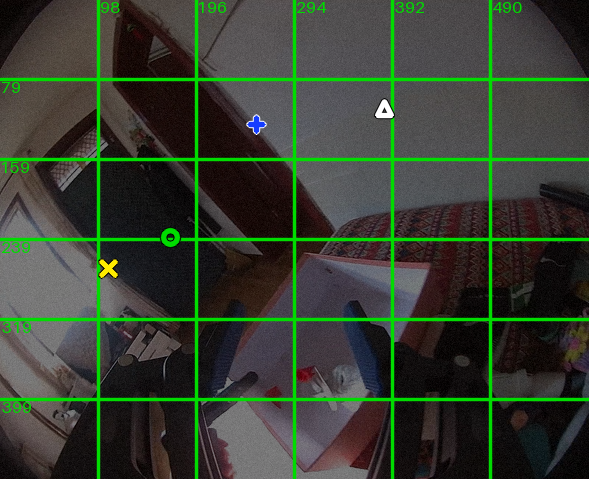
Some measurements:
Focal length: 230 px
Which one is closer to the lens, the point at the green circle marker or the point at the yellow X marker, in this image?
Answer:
the point at the yellow X marker
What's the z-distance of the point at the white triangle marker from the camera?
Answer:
447 mm
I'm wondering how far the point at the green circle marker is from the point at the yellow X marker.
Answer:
736 mm
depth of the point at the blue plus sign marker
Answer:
732 mm
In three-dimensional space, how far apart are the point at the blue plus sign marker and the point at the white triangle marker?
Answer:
468 mm
